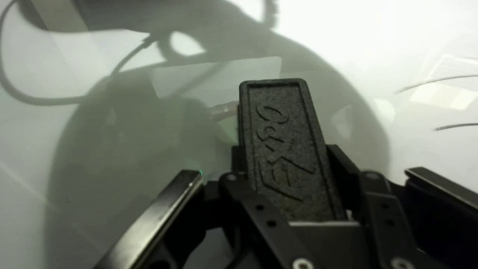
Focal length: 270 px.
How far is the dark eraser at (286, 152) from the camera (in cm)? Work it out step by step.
Actual size: about 4.7 cm
Opposite edges: (246, 163), (324, 142)
Apparent size = sqrt((324 - 246)^2 + (163 - 142)^2) = 81 px
Distance = focal length * actual size / apparent size = 270 * 4.7 / 81 = 15.7 cm
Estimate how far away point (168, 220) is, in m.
0.093
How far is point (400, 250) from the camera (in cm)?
7.3
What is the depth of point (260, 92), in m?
0.187
